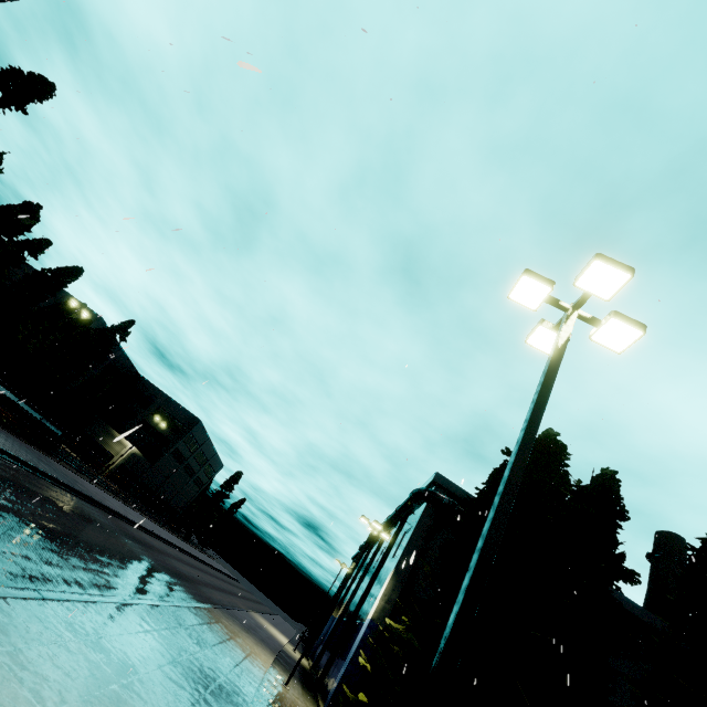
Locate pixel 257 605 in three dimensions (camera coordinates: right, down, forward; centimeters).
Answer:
(-1657, 4376, 6128)

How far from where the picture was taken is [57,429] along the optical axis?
28.5 meters

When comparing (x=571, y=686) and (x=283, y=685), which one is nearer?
(x=571, y=686)

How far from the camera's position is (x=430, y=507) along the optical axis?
87.6 ft

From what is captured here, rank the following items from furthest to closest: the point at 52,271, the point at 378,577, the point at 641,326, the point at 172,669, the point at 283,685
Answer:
the point at 52,271
the point at 378,577
the point at 283,685
the point at 172,669
the point at 641,326

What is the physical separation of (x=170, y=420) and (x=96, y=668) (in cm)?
6244

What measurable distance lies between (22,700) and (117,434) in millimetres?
56558

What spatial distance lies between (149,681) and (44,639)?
2944 mm

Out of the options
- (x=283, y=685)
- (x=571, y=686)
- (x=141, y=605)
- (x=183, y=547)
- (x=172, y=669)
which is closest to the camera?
(x=571, y=686)

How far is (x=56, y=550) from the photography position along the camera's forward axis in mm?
12016

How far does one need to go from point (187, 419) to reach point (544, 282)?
219ft

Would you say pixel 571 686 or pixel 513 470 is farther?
pixel 571 686

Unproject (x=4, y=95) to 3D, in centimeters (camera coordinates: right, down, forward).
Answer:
(-2391, -1769, 2425)

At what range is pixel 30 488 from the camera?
16.5 m

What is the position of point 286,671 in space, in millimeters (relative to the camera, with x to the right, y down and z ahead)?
(-4665, 22166, 24672)

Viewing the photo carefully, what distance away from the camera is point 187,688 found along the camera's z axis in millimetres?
9281

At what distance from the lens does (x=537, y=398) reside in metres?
5.67

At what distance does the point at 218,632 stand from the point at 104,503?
16534 millimetres

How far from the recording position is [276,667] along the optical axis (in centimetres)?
2308

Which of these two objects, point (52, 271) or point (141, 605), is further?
point (52, 271)

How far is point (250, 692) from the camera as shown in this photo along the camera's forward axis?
1320 centimetres

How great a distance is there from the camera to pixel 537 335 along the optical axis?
25.8ft

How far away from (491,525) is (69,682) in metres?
7.52
